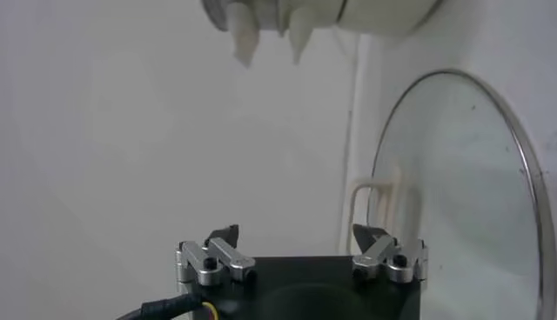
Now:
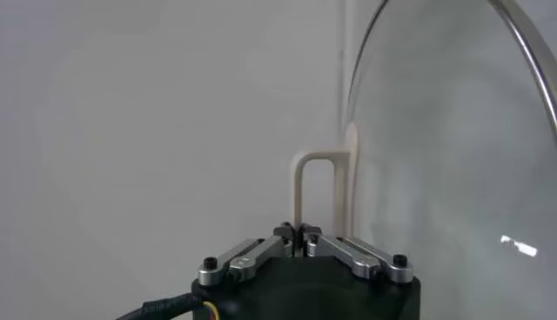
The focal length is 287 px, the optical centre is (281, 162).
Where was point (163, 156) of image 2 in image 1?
[190, 183]
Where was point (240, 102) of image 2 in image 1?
[262, 144]
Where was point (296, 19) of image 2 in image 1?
[317, 81]
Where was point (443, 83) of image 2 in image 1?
[420, 162]
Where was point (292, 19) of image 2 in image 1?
[314, 81]
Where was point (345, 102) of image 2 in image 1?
[352, 154]
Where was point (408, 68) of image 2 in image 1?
[399, 143]
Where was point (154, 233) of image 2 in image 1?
[171, 252]
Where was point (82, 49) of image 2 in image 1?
[137, 89]
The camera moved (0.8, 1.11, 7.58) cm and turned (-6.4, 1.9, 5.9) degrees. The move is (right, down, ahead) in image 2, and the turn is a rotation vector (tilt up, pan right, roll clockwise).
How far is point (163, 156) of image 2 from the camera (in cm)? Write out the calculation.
Match in image 1: (190, 183)
Lens distortion: small
Without the rotation = (190, 183) rotated by (6.4, -1.9, -5.9) degrees = (181, 161)
Parallax in x = 181 - 163 = 18 px
Pixels from centre = 181 - 281 = -100 px
Depth = (focal length * move right - pixels from centre * move ahead) / parallax = (287 * 0.8 - (-100) * 7.58) / 18 = (229.6 - (-758)) / 18 = 987.6 / 18 = 54.9 cm
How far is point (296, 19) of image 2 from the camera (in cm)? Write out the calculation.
Match in image 1: (317, 81)
Lens distortion: small
Without the rotation = (317, 81) rotated by (6.4, -1.9, -5.9) degrees = (298, 43)
Parallax in y = 43 - 19 = 24 px
Pixels from centre = 43 - 162 = -119 px
Depth = (focal length * move down - pixels from centre * move ahead) / parallax = (287 * 1.11 - (-119) * 7.58) / 24 = (318.57 - (-902.02)) / 24 = 1220.59 / 24 = 50.9 cm
